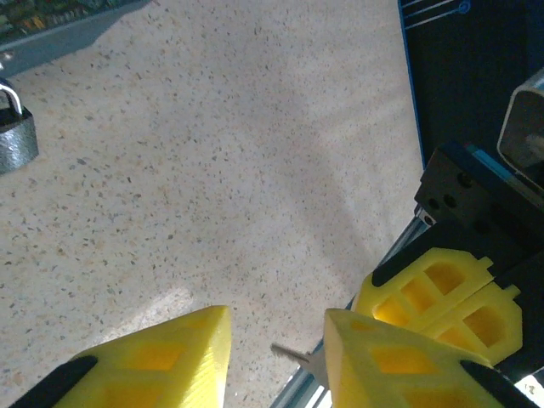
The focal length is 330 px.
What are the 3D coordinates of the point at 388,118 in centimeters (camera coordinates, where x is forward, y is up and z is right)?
(51.7, 13.3, 18.2)

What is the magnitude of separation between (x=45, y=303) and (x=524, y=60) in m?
0.689

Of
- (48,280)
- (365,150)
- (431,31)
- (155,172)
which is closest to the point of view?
(48,280)

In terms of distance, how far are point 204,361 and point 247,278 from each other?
226mm

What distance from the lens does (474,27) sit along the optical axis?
21.43 inches

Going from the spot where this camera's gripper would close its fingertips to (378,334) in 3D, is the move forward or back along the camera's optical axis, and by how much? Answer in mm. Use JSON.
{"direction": "back", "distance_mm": 21}

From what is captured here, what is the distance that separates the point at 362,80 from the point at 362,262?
249 millimetres

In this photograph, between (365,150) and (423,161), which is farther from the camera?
(423,161)

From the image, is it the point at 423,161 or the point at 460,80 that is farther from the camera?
the point at 423,161

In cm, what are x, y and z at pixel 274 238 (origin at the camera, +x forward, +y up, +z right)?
(31.2, -3.3, 0.2)

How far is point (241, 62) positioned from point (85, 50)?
0.130m

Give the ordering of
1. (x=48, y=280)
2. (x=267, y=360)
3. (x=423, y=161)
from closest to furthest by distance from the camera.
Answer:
(x=48, y=280) → (x=267, y=360) → (x=423, y=161)

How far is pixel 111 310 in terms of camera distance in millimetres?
200

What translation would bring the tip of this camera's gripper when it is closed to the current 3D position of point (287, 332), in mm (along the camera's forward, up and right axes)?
(232, -93, 14)

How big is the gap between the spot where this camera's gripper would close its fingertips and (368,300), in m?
0.044

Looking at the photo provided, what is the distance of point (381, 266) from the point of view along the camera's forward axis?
0.407ft

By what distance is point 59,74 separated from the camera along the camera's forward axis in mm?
181

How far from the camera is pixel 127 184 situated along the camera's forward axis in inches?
8.21

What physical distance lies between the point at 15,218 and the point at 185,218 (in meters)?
0.101

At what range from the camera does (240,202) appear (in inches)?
11.04

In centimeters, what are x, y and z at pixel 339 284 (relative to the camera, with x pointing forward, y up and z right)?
(40.0, -9.8, 8.2)

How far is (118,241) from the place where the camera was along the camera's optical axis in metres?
0.204

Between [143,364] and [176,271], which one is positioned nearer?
[143,364]

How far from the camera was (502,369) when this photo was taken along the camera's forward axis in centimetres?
10.0

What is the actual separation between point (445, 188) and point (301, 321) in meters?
0.245

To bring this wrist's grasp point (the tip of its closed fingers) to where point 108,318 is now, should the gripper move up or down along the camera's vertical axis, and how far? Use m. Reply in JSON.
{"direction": "down", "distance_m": 0.035}

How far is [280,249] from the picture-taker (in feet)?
1.045
